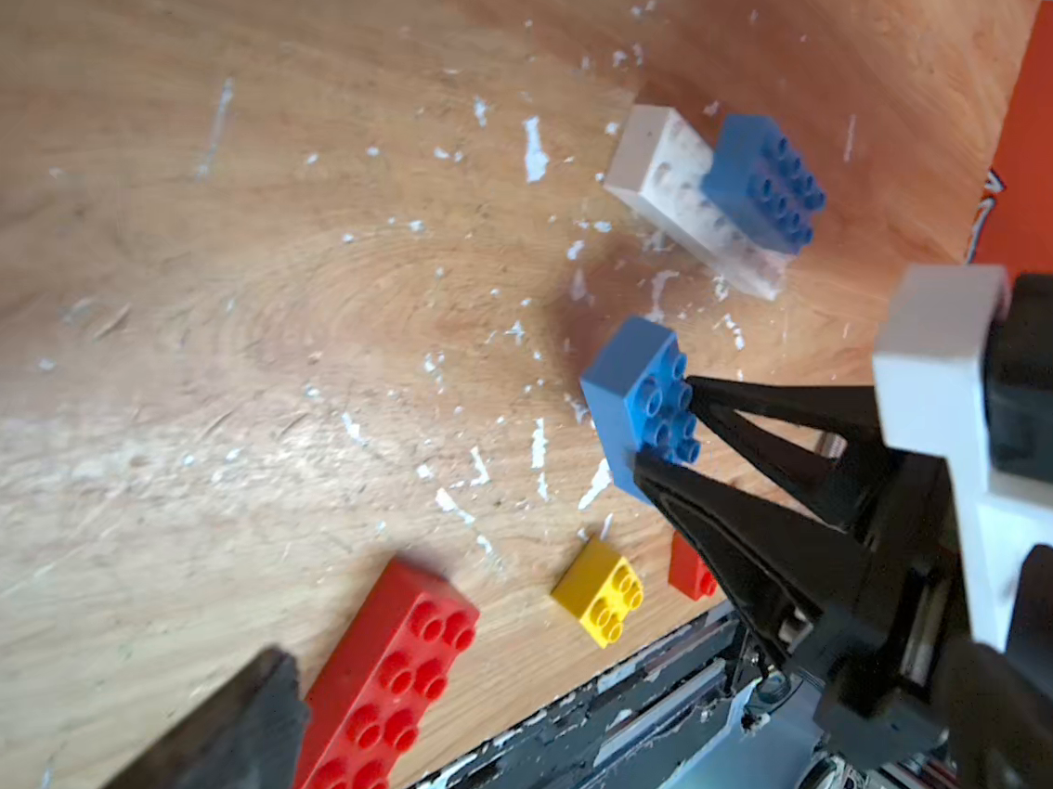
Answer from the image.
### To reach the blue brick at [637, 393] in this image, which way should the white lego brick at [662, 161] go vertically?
down

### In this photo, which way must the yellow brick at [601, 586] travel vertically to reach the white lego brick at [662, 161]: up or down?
up

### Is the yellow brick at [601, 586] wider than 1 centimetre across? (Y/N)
Y

